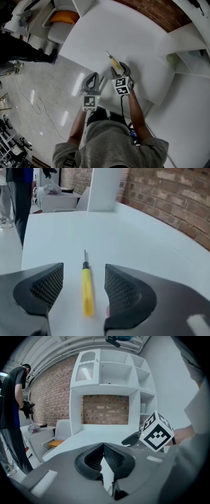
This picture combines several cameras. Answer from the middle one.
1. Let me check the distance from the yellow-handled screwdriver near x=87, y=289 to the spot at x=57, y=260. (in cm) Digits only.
10.8
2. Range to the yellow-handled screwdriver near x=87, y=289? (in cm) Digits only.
18.5
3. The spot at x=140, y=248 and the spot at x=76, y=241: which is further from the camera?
spot at x=140, y=248
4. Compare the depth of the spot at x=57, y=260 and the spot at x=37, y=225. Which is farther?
spot at x=37, y=225
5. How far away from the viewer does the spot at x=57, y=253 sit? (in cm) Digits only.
23.3
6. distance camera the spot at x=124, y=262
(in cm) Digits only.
27.9
